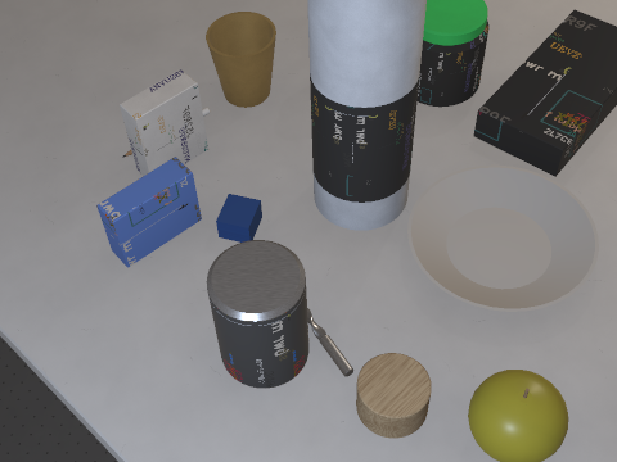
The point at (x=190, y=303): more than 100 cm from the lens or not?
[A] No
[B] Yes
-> A
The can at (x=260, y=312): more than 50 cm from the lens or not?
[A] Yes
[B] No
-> A
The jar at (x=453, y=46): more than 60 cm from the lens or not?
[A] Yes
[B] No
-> A
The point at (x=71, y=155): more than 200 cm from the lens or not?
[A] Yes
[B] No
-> B
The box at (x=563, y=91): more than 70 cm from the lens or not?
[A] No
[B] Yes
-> B
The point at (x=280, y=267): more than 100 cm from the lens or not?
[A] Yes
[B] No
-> B
